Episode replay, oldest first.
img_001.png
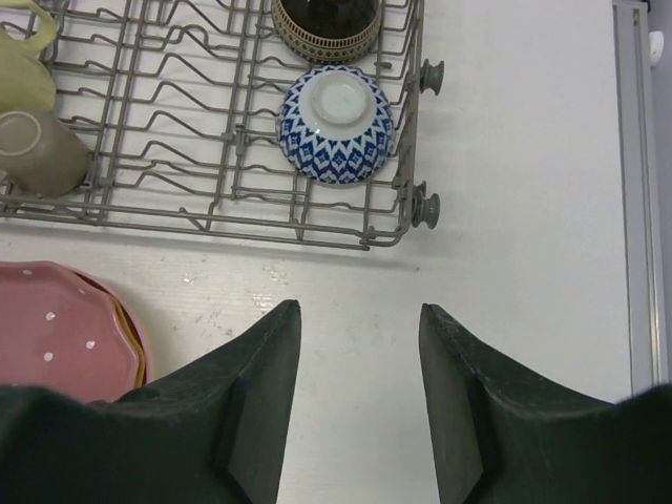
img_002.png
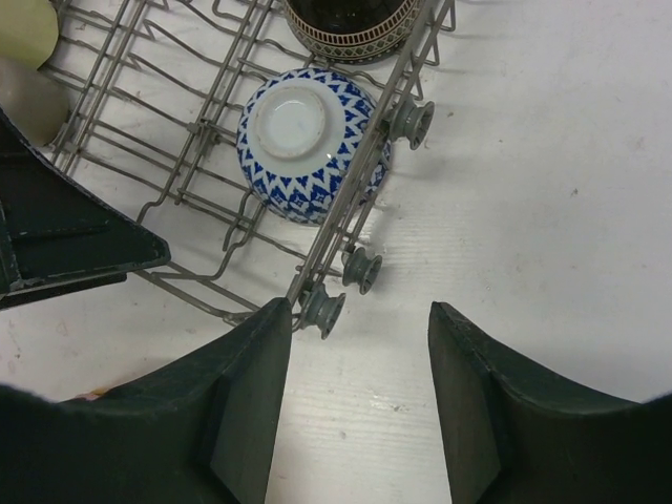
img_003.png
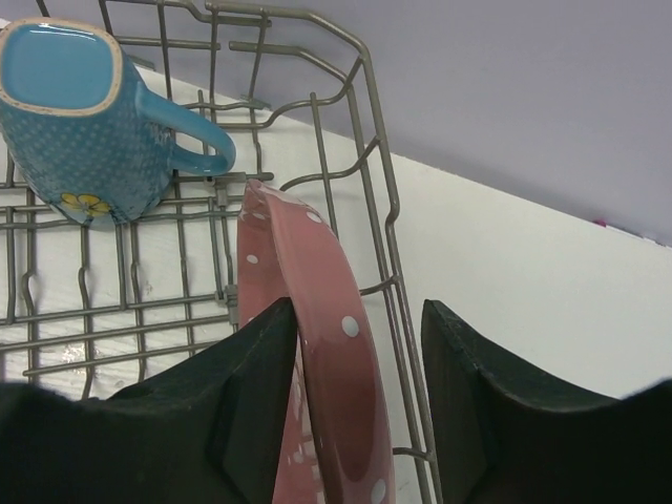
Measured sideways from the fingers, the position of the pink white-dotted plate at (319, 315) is one centimetre to the left.
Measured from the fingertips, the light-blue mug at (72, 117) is sixteen centimetres away.
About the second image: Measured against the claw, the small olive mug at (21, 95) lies left.
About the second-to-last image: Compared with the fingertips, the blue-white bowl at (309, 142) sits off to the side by three centimetres to the left.
